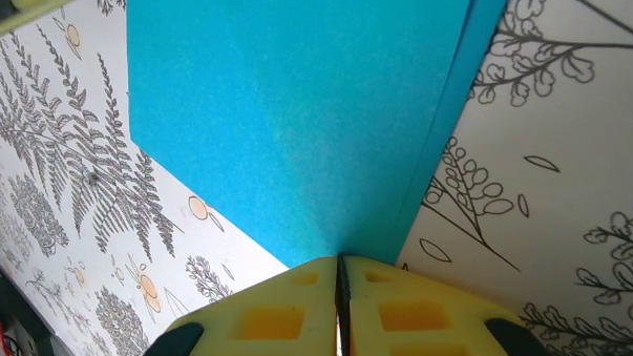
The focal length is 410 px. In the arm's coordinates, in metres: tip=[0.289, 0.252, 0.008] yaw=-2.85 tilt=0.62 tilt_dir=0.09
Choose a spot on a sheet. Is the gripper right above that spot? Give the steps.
Sheet: at (315, 56)
Spot straight below the gripper: (344, 274)
Offset right in the image ≈ -0.004 m
Offset up in the image ≈ 0.050 m
Image right, in the arm's axes = (cos(yaw), sin(yaw)) = (cos(-2.85), sin(-2.85)) = (-0.958, -0.287)
Image up, in the arm's axes = (-sin(yaw), cos(yaw)) = (0.287, -0.958)
Move = offset right × image right + offset up × image up = -0.004 × (-0.958, -0.287) + 0.050 × (0.287, -0.958) = (0.018, -0.047) m
New position = tip + move = (0.289, 0.252) + (0.018, -0.047) = (0.307, 0.205) m
Length of the move = √(0.018² + (-0.047)²) = 0.050 m
Lined up (within 0.02 m)? 0.050 ≥ 0.02, so no
